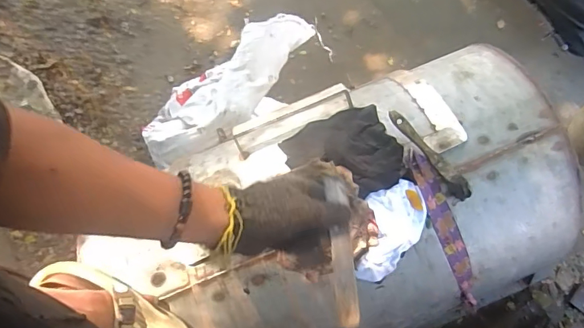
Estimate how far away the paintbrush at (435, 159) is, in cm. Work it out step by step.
Edges: (388, 115), (470, 197)
Physical size parallel to the image plane ≈ 18.3 cm
Apparent size = sqrt((470 - 388)^2 + (197 - 115)^2) = 116 px
Focal length ≈ 450 px
Depth = focal length * physical size / apparent size = 450 * 18.3 / 116 = 71.0 cm
